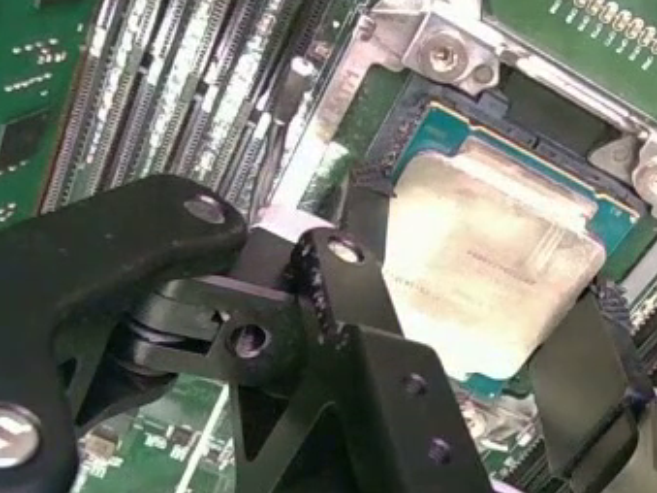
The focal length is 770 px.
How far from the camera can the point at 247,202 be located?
15.5cm

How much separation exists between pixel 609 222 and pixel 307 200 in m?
0.058

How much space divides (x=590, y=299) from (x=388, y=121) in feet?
0.165

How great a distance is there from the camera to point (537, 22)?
0.433 ft

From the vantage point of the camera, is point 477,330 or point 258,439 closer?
point 258,439

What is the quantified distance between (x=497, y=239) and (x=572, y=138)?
2.3 centimetres

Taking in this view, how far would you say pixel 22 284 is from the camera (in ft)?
0.262

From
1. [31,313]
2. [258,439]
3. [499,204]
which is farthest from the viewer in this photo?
[499,204]

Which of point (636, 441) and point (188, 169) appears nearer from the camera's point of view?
point (636, 441)

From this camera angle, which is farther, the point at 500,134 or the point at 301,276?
the point at 500,134

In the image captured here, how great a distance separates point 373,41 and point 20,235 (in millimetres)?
73

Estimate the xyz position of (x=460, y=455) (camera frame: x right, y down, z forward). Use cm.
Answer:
(1.3, 2.1, 7.6)

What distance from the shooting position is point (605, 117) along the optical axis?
0.134 metres

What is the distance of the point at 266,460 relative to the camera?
0.325 ft

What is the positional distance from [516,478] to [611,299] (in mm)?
65

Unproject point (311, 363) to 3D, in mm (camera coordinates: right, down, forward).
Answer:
(-2, 15, 98)

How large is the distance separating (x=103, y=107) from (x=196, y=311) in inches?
2.45

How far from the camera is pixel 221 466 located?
0.645 feet

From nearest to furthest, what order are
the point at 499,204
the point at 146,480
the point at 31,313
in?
1. the point at 31,313
2. the point at 499,204
3. the point at 146,480

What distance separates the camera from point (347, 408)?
8.3 centimetres

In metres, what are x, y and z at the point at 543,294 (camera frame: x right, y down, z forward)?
(0.042, 0.009, 0.145)

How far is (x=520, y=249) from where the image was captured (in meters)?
0.141

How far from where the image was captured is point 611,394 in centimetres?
12.1
